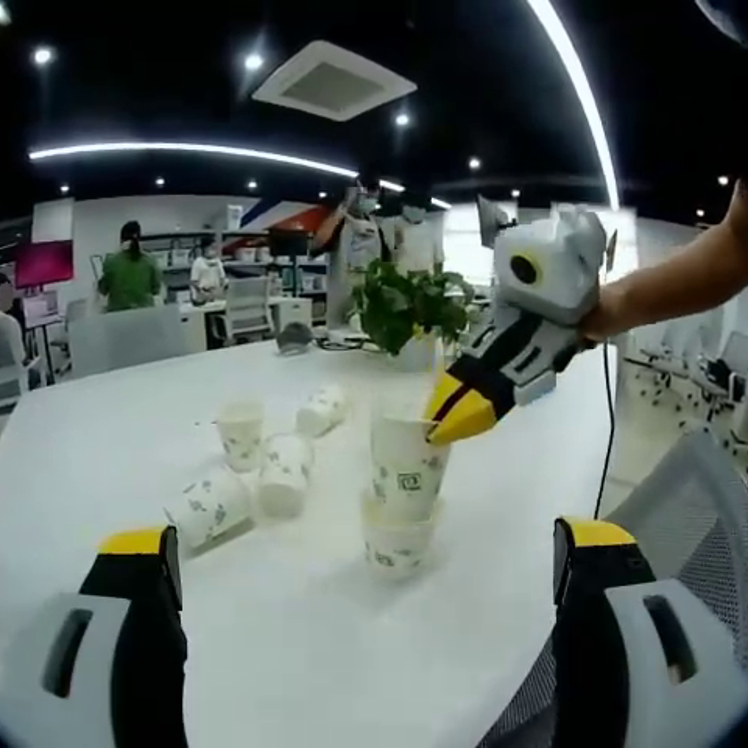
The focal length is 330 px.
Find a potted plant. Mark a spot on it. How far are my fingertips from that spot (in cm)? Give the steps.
Where the fingertips would meet: pixel (358, 501), depth ≈ 12.4 cm
Potted plant: pixel (407, 309), depth ≈ 80.5 cm
Forward = object depth − fingertip depth = 80.5 − 12.4 = 68.1 cm
Right of the fingertips ≈ 10.9 cm
Down from the fingertips ≈ -21.3 cm
Distance = √(forward² + right² + down²) = √(68.1² + 10.9² + (-21.3)²) = 72.2 cm
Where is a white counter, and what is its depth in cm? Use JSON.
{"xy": [92, 452], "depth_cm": 41.8}
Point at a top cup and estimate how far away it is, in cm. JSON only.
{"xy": [409, 465], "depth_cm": 23.2}
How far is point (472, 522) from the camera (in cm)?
34.4
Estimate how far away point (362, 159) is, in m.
4.170
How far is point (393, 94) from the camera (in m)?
2.003
